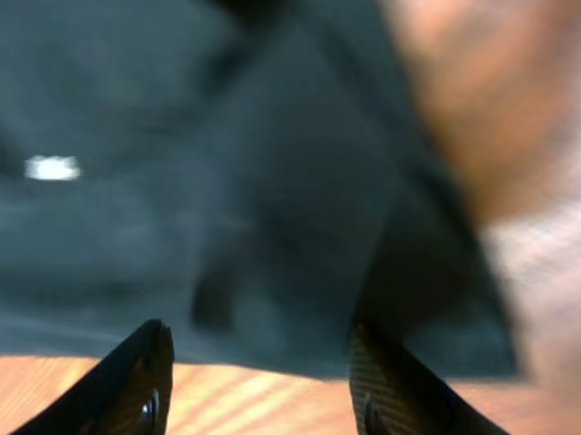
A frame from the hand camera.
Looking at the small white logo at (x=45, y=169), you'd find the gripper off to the right in this shot.
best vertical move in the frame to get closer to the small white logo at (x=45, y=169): up
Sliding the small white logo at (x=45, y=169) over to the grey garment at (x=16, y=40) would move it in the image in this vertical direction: up.
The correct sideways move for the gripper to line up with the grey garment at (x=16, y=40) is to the left.
